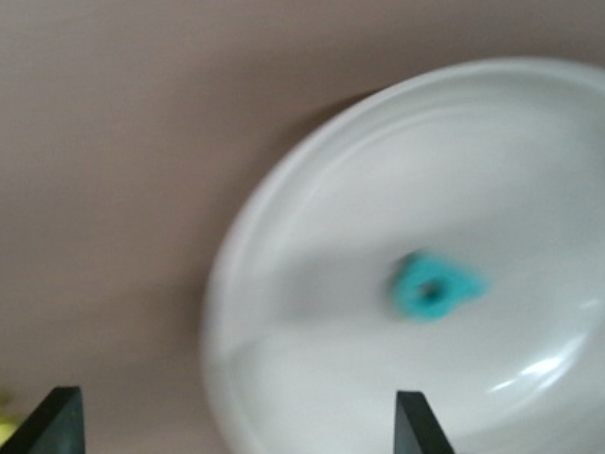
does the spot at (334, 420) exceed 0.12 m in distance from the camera Yes.
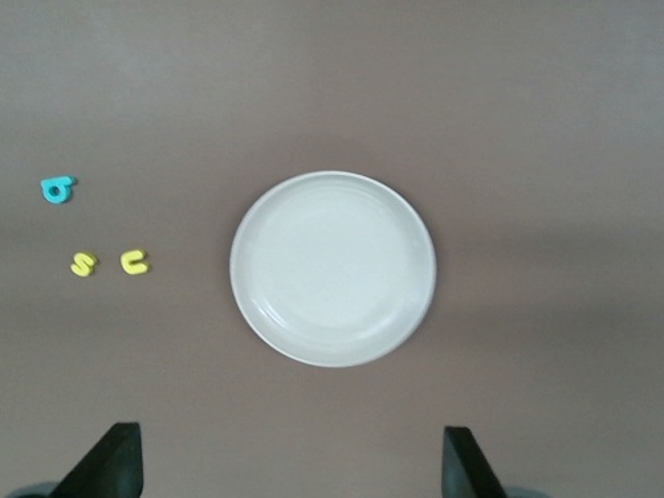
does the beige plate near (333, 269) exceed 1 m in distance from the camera No.
